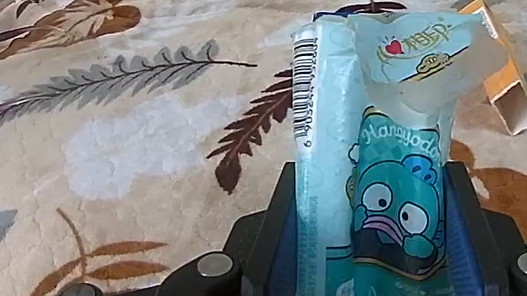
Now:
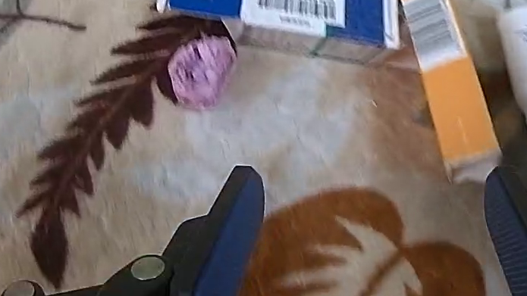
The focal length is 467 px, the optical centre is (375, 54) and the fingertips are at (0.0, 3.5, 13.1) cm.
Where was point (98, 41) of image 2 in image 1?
[266, 71]
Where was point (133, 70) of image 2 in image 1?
[290, 84]
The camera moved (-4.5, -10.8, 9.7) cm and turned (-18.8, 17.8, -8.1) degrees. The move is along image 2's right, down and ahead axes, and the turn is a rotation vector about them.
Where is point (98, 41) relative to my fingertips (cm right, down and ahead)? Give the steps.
Same point in image 1: (266, 71)
Lens distortion: large, but it has little effect on this depth
Corrected for the turn = (266, 71) rotated by (18.8, -17.8, 8.1) degrees = (94, -127)
Parallax in y = -127 − 41 = -168 px
Pixels from centre = -127 − 54 = -181 px
Depth = (focal length × move down − pixels from centre × move ahead) / parallax = (467 × (-10.8) − (-181) × 9.7) / (-168) = (-5043.6 − (-1755.7)) / (-168) = -3287.9 / (-168) = 19.6 cm
Right of the camera ≈ -13.3 cm
Down from the camera ≈ -0.7 cm
Offset = (right, down, depth) − fingertips = (-13.3, -0.7, 19.6) − (0.0, 3.5, 13.1) = (-13.3, -4.2, 6.5) cm
If I closed now, would that point be between the fingertips? no
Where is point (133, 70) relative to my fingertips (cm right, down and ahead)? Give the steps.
Same point in image 1: (290, 84)
Lens distortion: large, but it has little effect on this depth
Corrected for the turn = (290, 84) rotated by (18.8, -17.8, 8.1) degrees = (125, -105)
Parallax in y = -105 − 70 = -175 px
Pixels from centre = -105 − 54 = -159 px
Depth = (focal length × move down − pixels from centre × move ahead) / parallax = (467 × (-10.8) − (-159) × 9.7) / (-175) = (-5043.6 − (-1542.3)) / (-175) = -3501.3 / (-175) = 20.0 cm
Right of the camera ≈ -11.4 cm
Down from the camera ≈ 0.8 cm
Offset = (right, down, depth) − fingertips = (-11.4, 0.8, 20.0) − (0.0, 3.5, 13.1) = (-11.4, -2.7, 6.9) cm
If I closed now, would that point be between the fingertips? no
